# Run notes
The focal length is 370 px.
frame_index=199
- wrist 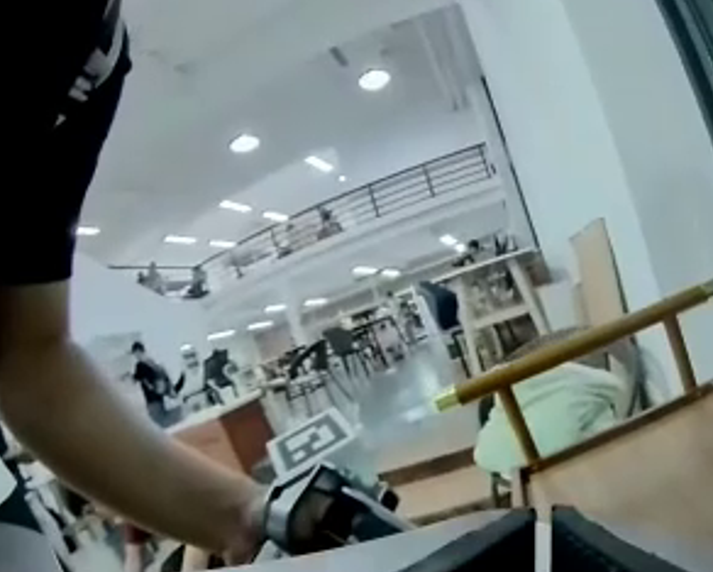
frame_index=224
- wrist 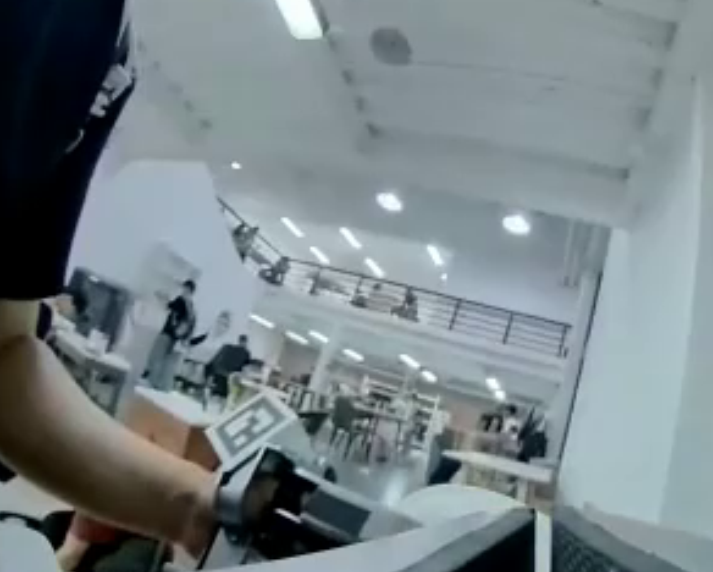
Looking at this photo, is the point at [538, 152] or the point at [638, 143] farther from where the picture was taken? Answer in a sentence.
That's the point at [538, 152].
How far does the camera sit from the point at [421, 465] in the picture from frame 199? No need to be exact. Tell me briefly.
Estimated at 1.6 m.
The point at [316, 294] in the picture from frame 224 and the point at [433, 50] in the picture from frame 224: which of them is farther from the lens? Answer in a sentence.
The point at [316, 294] in the picture from frame 224 is more distant.
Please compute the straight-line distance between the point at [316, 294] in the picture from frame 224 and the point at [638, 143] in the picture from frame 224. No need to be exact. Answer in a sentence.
The distance is about 4.2 m.
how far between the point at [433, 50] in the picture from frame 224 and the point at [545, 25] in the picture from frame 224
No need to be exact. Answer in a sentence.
They're about 0.6 m apart.
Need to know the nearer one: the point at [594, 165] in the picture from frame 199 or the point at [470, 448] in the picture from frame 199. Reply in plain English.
The point at [594, 165] in the picture from frame 199, I think.
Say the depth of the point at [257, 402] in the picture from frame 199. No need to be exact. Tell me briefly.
2.4 m, roughly.
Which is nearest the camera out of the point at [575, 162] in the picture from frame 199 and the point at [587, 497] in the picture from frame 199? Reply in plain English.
The point at [587, 497] in the picture from frame 199, it seems.
